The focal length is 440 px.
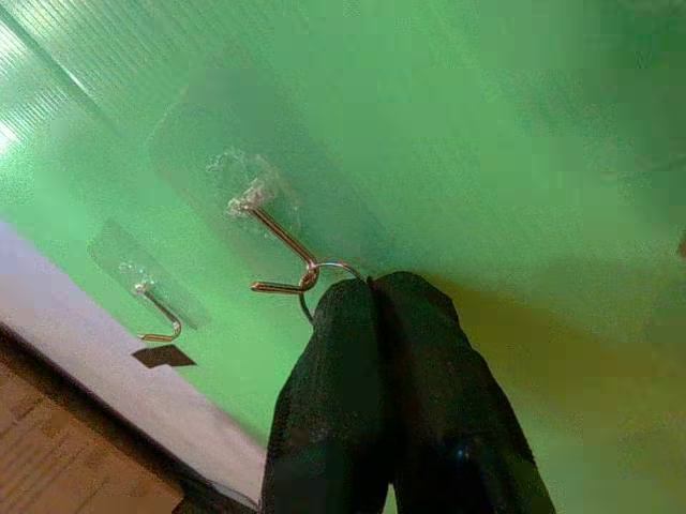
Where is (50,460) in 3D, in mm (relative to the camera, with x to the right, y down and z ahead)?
(-413, 295, 613)

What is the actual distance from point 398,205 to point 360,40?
3.1cm

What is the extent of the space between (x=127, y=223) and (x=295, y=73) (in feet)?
0.331

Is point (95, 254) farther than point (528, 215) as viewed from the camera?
Yes

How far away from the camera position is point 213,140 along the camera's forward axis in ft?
0.318

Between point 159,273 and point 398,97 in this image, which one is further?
point 159,273

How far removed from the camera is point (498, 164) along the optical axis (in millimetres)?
74

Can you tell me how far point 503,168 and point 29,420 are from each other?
75.4cm

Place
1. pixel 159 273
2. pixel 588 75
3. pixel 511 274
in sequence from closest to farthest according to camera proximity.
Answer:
1. pixel 588 75
2. pixel 511 274
3. pixel 159 273

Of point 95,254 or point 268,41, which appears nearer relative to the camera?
point 268,41

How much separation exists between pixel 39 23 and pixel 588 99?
0.383ft

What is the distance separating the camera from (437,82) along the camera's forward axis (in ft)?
0.224

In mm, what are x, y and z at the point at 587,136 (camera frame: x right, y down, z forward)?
(37, -18, 65)

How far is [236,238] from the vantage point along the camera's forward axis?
117 mm

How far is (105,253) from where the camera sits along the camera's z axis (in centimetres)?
18.4

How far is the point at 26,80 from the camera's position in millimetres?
118

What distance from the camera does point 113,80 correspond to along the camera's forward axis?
99 millimetres

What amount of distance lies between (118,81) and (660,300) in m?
0.121

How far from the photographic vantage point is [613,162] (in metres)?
0.066

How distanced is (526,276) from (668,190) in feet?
0.095

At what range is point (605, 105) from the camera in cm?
6.1

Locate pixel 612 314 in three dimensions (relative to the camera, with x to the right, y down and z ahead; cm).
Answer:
(5.4, 1.2, 8.6)

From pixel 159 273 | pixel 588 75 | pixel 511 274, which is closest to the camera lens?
pixel 588 75
